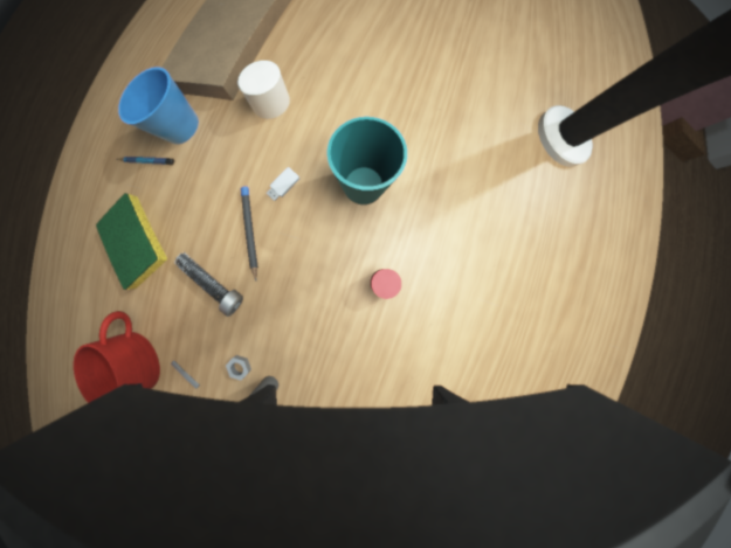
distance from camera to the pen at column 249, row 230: 34.5 centimetres
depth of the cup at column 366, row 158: 32.8 centimetres
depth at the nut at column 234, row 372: 34.8 centimetres
